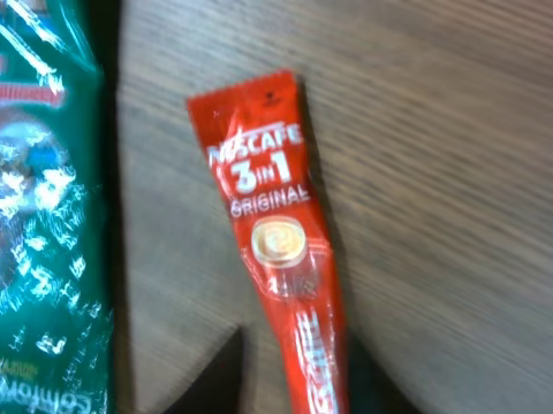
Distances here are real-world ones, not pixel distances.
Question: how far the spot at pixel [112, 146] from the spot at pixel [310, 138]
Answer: Approx. 75 mm.

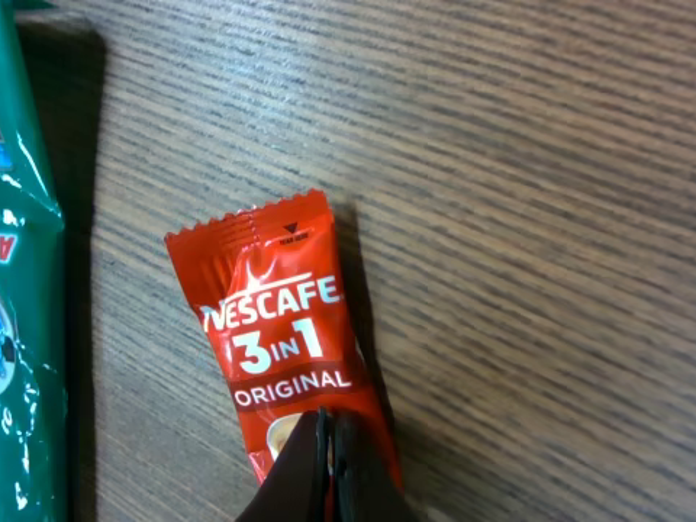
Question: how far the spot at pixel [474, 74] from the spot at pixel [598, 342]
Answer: Approx. 53 mm.

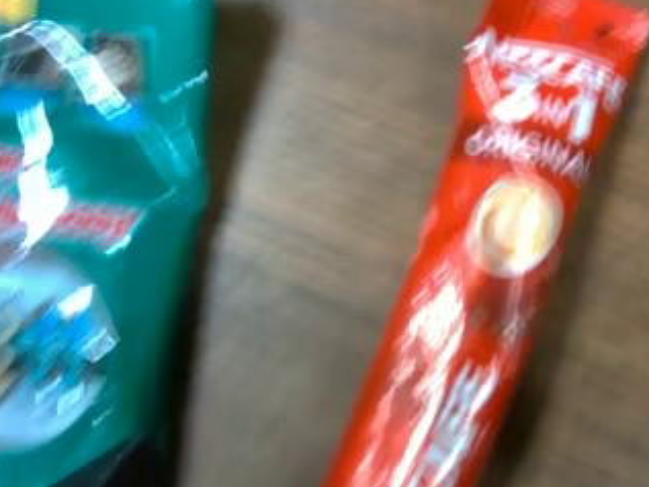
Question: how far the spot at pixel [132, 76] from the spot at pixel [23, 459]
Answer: Approx. 72 mm.

